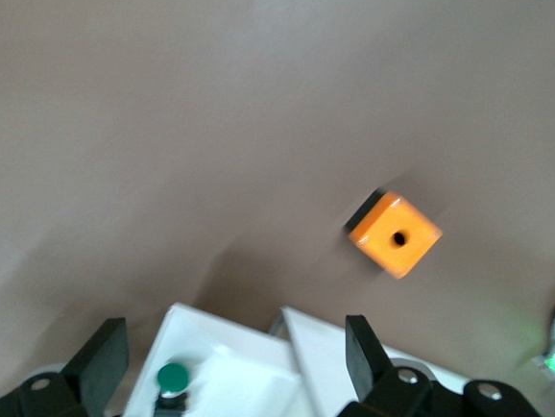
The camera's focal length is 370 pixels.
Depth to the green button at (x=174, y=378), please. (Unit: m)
0.43 m
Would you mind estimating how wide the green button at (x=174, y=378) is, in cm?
4 cm
